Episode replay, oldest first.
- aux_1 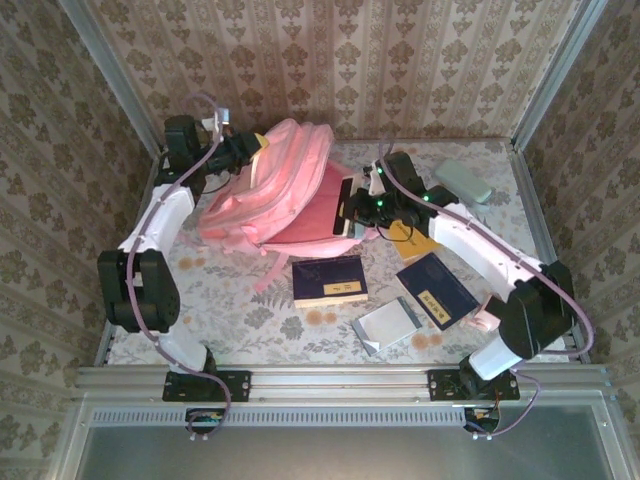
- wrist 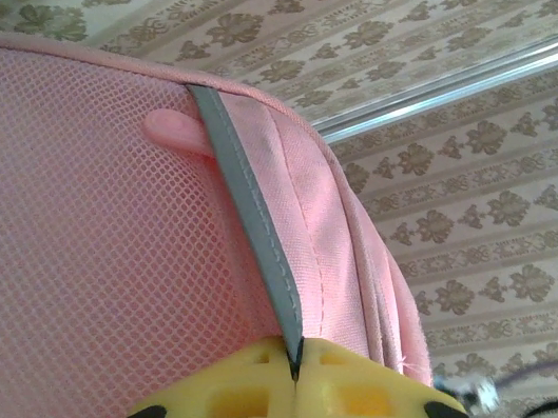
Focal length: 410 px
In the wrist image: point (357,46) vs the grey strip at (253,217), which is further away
Point (357,46)
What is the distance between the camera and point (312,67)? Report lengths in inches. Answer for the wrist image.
25.0 inches
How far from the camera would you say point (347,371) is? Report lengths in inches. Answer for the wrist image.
2.9 inches
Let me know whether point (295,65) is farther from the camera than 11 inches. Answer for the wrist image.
Yep
